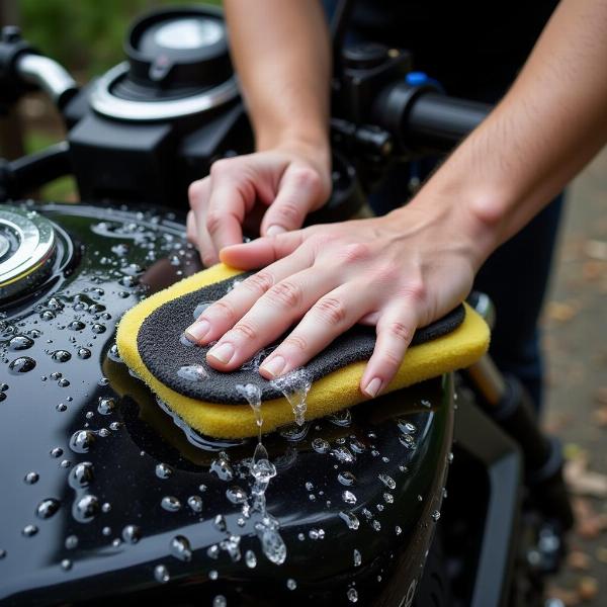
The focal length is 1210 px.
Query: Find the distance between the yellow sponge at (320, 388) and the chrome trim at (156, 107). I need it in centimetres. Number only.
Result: 32.6
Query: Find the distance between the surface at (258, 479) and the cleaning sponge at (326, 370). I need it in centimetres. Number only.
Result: 7.9
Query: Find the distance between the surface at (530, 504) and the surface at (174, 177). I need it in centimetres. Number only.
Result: 49.7
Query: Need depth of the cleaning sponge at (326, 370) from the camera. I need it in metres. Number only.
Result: 0.704
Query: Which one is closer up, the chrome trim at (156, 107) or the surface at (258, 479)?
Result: surface at (258, 479)
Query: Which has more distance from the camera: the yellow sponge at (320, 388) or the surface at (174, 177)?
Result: surface at (174, 177)
